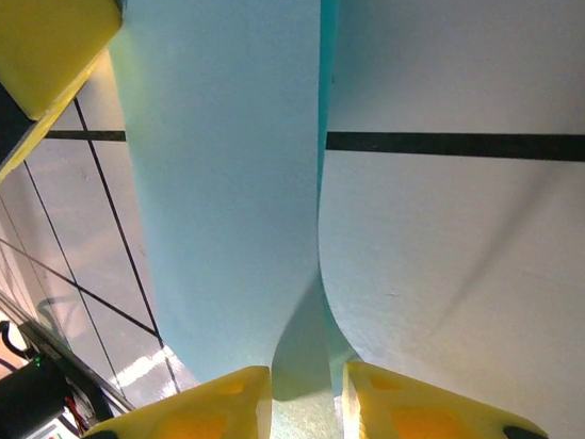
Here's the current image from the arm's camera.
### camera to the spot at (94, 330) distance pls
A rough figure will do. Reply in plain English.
The spot at (94, 330) has a depth from the camera of 291mm.

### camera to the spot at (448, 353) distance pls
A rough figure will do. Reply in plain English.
The spot at (448, 353) has a depth from the camera of 90mm.

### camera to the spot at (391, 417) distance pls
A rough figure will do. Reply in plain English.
The spot at (391, 417) has a depth from the camera of 67mm.

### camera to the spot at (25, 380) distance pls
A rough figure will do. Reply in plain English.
The spot at (25, 380) has a depth from the camera of 400mm.

